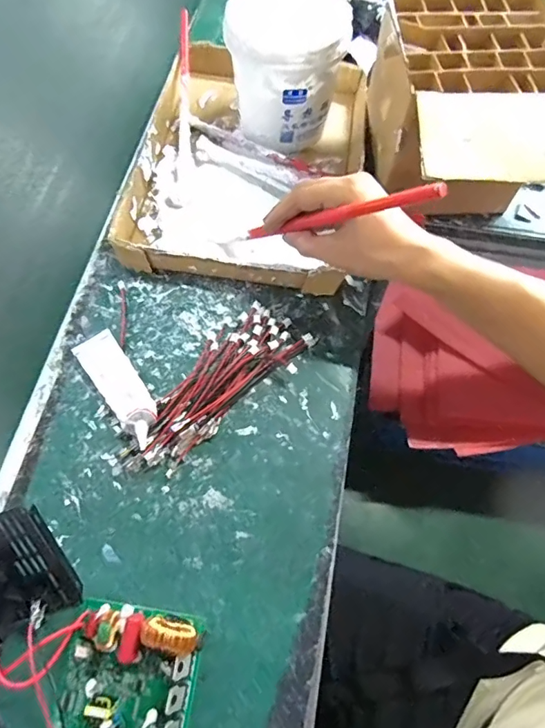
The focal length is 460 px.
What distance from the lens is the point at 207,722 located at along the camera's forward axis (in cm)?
32.1

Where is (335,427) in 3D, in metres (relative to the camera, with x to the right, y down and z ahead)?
(0.056, 0.056, 0.407)

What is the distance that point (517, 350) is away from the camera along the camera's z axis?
36.0 centimetres

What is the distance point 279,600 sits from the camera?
1.162 ft

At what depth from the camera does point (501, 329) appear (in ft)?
1.158

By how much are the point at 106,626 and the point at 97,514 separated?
0.085 m

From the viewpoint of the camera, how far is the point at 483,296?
34.0 centimetres

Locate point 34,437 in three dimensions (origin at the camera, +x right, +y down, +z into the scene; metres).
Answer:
(-0.209, 0.064, 0.404)

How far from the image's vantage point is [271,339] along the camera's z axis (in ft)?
1.392

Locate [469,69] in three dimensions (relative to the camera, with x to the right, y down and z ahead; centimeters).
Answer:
(16.4, -24.6, 38.3)

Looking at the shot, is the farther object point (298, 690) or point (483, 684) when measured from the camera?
point (483, 684)

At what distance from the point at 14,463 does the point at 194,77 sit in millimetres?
482

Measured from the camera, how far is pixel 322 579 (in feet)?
1.181

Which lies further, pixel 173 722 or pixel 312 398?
pixel 312 398

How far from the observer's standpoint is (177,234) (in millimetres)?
484

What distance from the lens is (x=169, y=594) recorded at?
0.353 meters

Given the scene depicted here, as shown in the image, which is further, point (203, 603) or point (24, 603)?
point (203, 603)

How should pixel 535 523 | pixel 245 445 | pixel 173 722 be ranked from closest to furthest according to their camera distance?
pixel 173 722 < pixel 245 445 < pixel 535 523

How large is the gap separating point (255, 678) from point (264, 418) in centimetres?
19.6

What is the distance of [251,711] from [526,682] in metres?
0.247

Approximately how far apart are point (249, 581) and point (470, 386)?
0.631 meters

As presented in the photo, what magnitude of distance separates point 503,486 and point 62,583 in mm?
998

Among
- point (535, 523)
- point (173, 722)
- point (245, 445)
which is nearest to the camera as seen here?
point (173, 722)
